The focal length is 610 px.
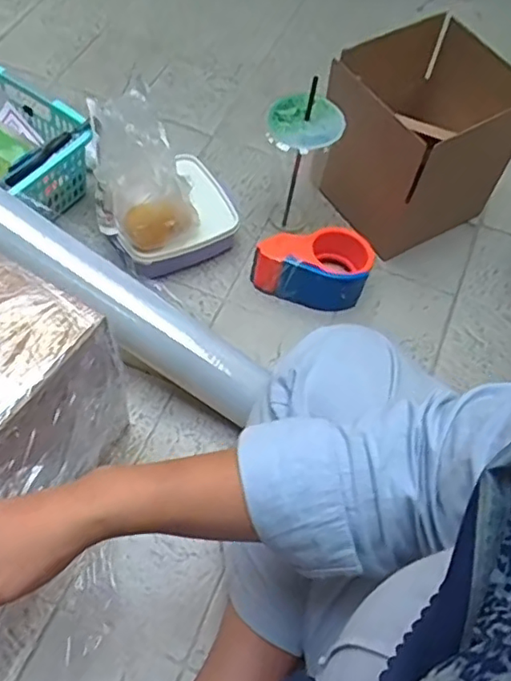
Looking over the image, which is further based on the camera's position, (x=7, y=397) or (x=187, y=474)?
(x=7, y=397)

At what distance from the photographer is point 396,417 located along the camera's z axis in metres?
0.380

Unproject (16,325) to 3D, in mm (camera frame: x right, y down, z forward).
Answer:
(-187, -11, 473)

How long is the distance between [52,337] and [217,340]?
205 mm

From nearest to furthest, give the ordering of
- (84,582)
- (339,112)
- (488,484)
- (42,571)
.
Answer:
(488,484)
(42,571)
(84,582)
(339,112)

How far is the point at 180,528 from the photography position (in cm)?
36.6

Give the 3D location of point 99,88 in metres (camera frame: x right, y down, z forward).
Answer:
(-0.242, -0.386, 0.975)

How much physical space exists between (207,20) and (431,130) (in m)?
0.509

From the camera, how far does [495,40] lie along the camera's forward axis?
47.29 inches

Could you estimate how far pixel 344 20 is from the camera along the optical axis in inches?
46.71

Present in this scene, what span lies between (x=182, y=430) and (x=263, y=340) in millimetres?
156

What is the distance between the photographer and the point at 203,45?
104.8 centimetres

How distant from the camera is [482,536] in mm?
203

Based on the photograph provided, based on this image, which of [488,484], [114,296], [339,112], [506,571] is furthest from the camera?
[339,112]

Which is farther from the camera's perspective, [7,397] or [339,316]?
[339,316]

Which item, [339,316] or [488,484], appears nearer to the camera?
[488,484]

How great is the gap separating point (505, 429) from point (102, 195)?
57.2 cm

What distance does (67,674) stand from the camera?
0.511m

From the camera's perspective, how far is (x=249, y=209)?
2.860 feet

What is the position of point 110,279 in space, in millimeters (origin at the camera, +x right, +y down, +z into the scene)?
(-150, -62, 634)

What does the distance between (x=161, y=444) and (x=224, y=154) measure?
18.06 inches

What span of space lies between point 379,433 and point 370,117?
46.1 cm

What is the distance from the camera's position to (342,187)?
0.856 metres
